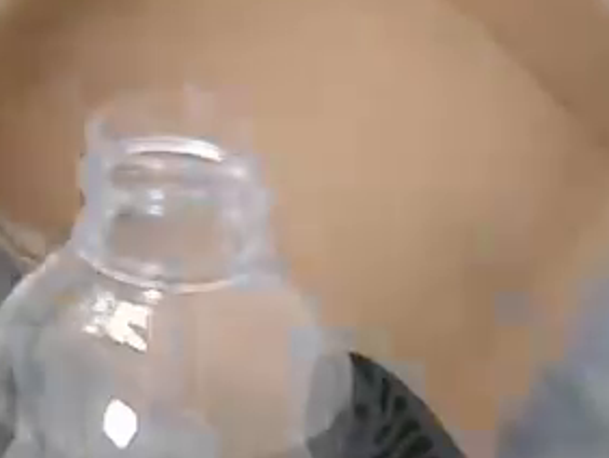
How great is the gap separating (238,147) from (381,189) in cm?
4.5

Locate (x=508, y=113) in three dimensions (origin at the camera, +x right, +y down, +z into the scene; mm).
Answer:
(62, -36, 309)

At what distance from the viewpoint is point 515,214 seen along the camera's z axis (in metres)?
0.305

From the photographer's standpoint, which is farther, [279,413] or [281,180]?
[281,180]

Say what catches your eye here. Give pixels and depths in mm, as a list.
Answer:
- cardboard box (357, 117): 296 mm

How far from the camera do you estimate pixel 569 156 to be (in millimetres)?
312

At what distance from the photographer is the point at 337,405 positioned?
12.0cm

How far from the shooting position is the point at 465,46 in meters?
0.308

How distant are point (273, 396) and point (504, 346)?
0.616ft

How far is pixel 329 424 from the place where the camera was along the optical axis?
11.9 centimetres

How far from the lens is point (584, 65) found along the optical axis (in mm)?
297

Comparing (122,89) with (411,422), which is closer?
(411,422)

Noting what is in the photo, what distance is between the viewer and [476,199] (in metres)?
0.302

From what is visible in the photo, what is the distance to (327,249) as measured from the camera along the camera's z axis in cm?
28.7

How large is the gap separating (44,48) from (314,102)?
81 mm

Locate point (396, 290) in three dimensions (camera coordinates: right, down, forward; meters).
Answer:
(0.027, 0.018, 0.291)

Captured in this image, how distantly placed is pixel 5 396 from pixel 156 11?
7.51 inches
